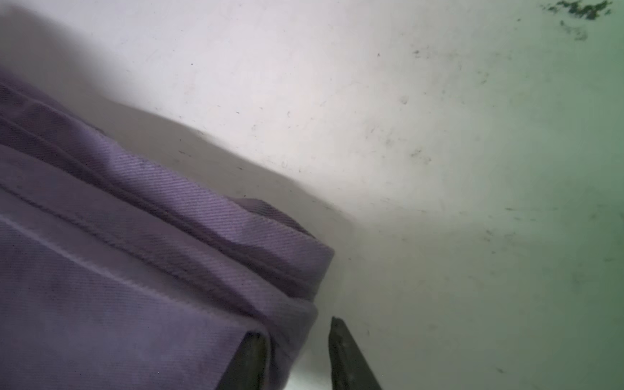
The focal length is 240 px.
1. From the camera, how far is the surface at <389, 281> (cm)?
12.0 centimeters.
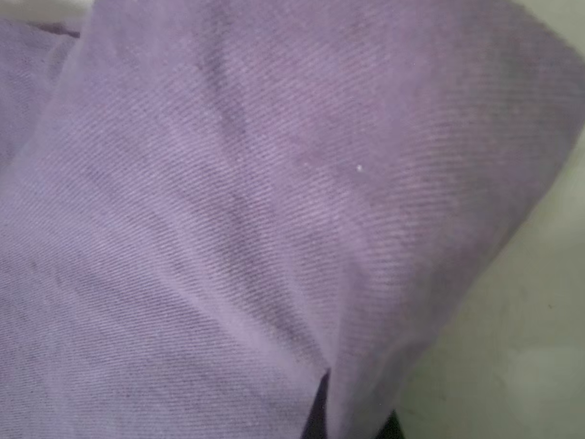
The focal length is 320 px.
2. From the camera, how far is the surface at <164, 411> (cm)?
12.2 centimeters.
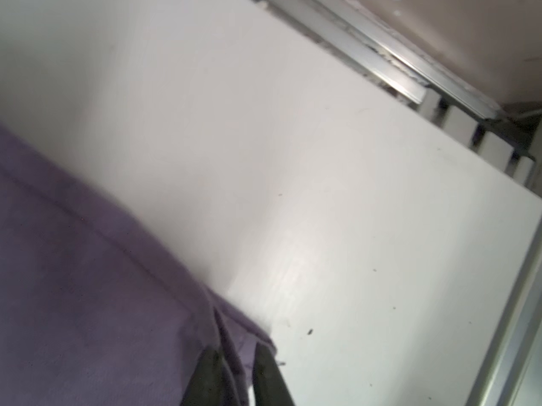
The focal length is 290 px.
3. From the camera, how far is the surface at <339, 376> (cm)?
15.1 centimeters.
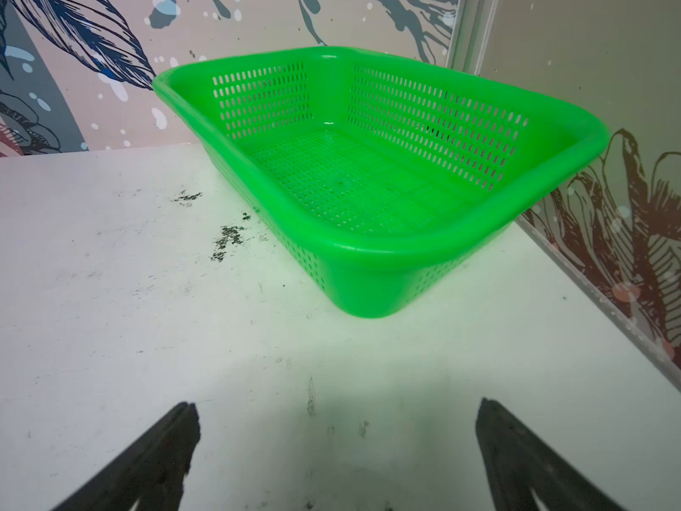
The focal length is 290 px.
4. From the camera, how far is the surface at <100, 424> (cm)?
15.7 centimeters.
